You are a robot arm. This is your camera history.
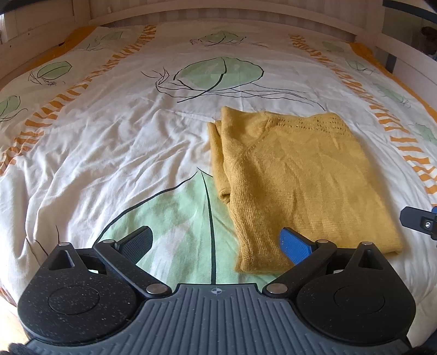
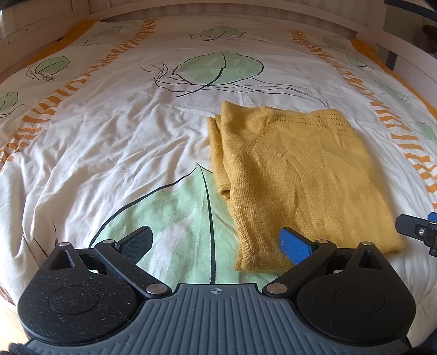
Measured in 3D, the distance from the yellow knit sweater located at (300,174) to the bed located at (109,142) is 0.26 metres.
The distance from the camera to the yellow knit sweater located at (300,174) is 0.19 metres.
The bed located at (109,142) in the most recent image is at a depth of 0.27 metres.
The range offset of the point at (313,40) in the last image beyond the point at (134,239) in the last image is 0.71 metres.
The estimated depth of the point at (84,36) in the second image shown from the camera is 0.70 metres.
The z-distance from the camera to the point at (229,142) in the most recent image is 0.22 metres.
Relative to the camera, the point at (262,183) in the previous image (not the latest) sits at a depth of 0.19 metres.
